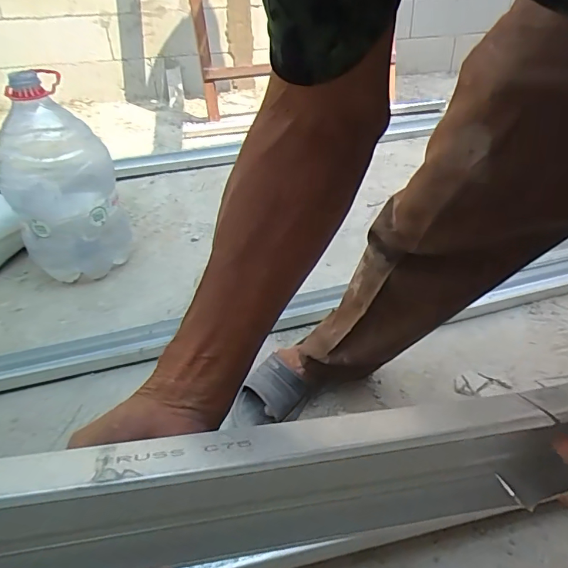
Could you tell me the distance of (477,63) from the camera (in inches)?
17.74

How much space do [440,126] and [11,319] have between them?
3.362 feet

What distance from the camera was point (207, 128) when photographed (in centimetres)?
213.9

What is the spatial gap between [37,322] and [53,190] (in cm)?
37.0

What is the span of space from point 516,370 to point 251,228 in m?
0.784

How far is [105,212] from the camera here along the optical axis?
110.2 centimetres

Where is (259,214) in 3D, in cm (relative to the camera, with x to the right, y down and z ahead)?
(-1.6, -4.6, 29.9)

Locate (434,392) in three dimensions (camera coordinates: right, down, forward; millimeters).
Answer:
(283, 204, 841)

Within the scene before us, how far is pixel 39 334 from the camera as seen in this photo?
1031 mm

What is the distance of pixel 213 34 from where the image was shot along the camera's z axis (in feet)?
7.782

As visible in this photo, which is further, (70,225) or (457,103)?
(70,225)

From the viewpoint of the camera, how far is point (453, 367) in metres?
0.887

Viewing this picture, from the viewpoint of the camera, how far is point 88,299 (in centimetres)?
111.2

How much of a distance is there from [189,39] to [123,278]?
1.899 metres

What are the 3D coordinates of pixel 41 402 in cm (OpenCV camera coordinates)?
(-45.1, 22.1, 86.0)

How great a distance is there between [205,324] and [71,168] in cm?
87.4

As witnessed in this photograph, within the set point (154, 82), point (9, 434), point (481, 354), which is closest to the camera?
point (9, 434)

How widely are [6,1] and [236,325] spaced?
2.751 metres

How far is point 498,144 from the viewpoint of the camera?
446mm

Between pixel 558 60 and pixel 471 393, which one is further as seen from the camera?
pixel 471 393

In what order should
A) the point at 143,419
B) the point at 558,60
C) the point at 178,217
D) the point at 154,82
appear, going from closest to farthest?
the point at 143,419, the point at 558,60, the point at 178,217, the point at 154,82

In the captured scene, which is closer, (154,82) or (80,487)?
(80,487)

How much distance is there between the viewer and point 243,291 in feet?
0.993
